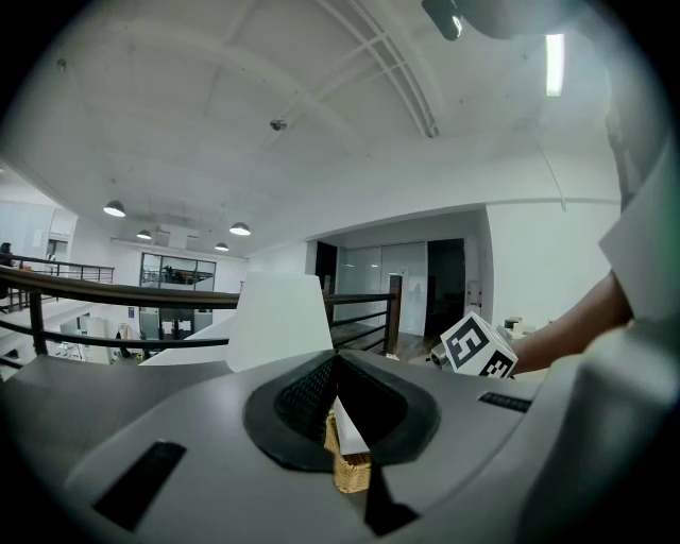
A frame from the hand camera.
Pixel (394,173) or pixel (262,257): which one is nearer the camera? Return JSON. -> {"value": "pixel (394,173)"}
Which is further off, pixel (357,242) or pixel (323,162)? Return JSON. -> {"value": "pixel (357,242)"}
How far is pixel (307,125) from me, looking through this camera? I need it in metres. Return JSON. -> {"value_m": 2.14}
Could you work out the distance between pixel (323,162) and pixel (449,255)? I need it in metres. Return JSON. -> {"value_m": 3.70}
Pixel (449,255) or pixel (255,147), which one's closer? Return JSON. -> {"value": "pixel (255,147)"}
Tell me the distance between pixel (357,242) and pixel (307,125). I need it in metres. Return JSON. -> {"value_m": 3.39}
